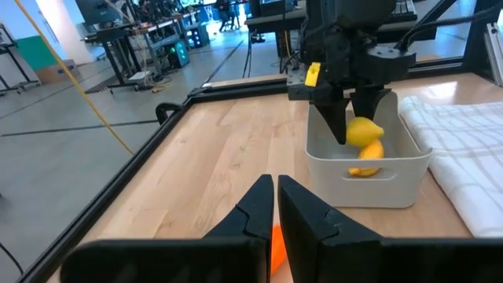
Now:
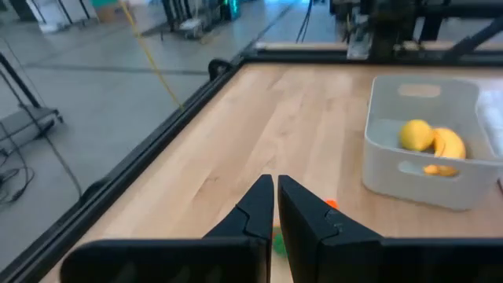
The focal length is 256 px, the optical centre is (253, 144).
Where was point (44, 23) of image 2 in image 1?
out of view
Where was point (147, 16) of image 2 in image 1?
[94, 72]
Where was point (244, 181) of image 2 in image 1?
[200, 220]
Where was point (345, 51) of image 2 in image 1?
[285, 80]
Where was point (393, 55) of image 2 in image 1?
[328, 79]
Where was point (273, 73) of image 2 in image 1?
[220, 109]
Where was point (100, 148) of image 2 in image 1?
[50, 217]
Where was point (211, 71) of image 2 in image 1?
[159, 115]
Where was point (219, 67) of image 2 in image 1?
[167, 111]
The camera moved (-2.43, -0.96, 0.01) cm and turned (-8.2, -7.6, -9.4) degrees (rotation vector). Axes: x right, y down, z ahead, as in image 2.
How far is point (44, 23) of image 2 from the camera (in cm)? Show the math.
Same point in image 1: out of view, so can't triangulate
Depth by eye ≈ 491.0 cm
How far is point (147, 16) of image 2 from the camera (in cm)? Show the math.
Same point in image 1: (94, 72)
Lens distortion: small
Without the rotation = (94, 72) rotated by (8.2, 7.6, 9.4) degrees = (146, 15)
Parallax in x = 146 − 147 = -1 px, too small to triangulate
Depth by eye ≈ 522.9 cm
